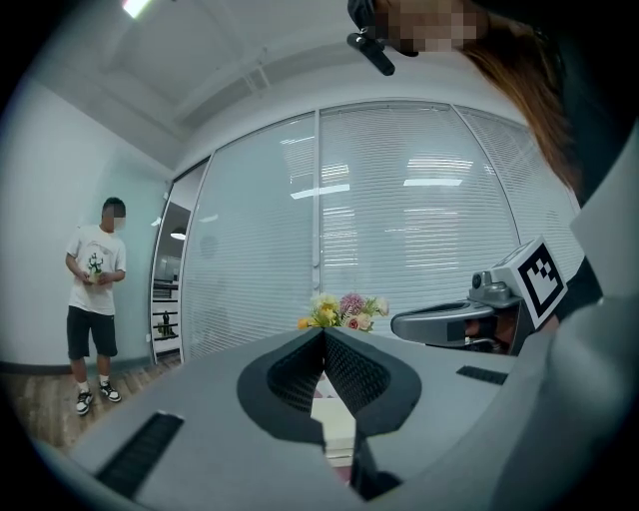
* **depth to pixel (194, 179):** 132.3 centimetres.
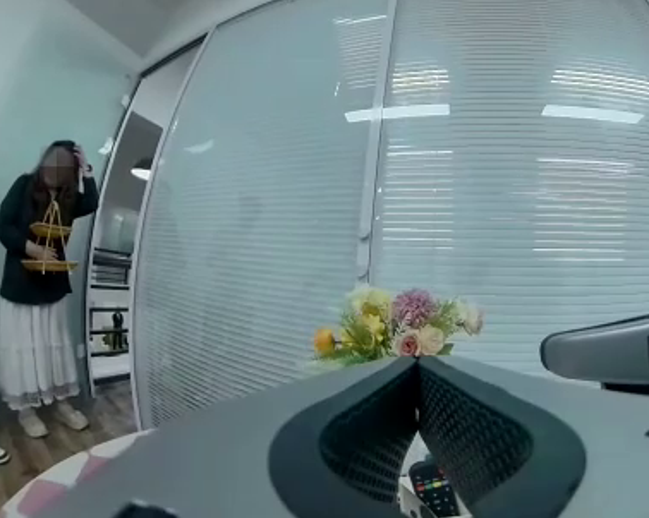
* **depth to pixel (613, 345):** 6.7 centimetres.
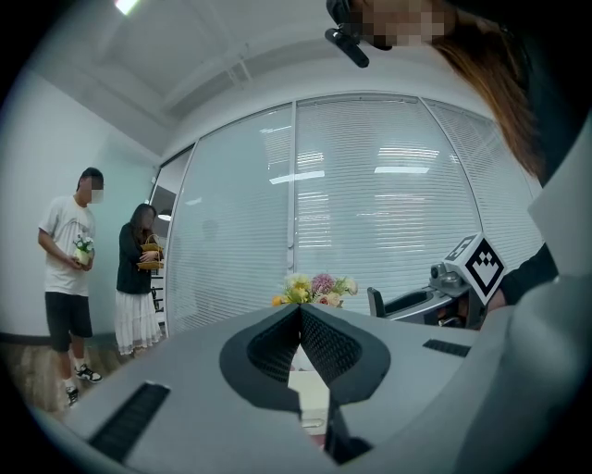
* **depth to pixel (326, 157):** 70.9 centimetres.
